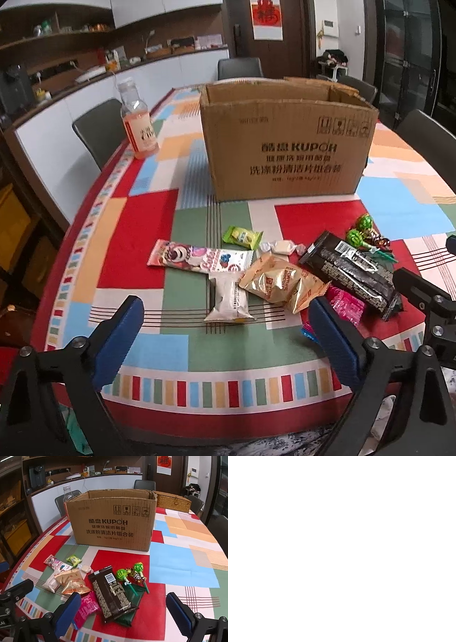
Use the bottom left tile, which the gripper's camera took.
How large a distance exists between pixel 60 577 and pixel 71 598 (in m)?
0.142

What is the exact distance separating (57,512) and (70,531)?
0.912 m

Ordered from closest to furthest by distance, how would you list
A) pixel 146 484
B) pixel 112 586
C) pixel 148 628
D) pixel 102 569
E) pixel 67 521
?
pixel 148 628 → pixel 112 586 → pixel 102 569 → pixel 67 521 → pixel 146 484

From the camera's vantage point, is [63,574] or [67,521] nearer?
[63,574]

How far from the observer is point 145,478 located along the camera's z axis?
6.282ft

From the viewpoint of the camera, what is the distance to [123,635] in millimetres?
137

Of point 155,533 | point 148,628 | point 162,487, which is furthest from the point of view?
point 162,487

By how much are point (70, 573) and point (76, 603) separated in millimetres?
134

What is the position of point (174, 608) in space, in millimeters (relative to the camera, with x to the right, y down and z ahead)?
(56, 55, 75)

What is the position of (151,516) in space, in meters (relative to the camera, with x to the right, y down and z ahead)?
(0.082, -0.075, 0.219)

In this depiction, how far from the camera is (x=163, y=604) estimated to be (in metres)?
0.172

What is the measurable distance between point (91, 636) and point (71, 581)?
0.112 metres

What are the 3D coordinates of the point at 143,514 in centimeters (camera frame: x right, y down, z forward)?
(6.3, -7.8, 22.2)

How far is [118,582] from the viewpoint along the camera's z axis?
20.1cm

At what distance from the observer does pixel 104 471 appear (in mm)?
1824

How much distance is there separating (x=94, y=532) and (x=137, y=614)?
230 millimetres

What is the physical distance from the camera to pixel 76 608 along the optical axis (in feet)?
0.303

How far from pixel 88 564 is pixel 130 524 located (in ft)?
0.487

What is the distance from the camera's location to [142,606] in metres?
0.177

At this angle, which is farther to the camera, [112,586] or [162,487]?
[162,487]

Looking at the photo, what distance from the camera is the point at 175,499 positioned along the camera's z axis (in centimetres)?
54.3

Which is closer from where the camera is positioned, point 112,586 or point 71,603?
point 71,603

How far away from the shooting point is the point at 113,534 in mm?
281
